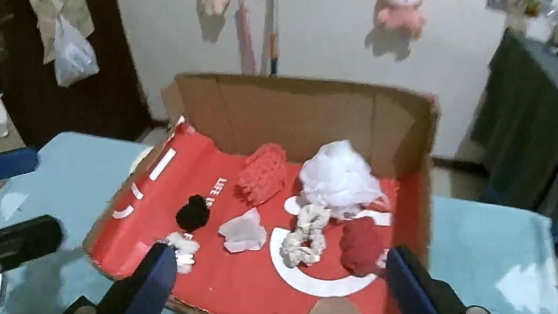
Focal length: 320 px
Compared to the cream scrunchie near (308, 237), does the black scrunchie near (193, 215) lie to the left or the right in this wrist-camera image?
Left.
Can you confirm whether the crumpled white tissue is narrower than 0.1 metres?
Yes.
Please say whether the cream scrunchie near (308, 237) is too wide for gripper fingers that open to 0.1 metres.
No.
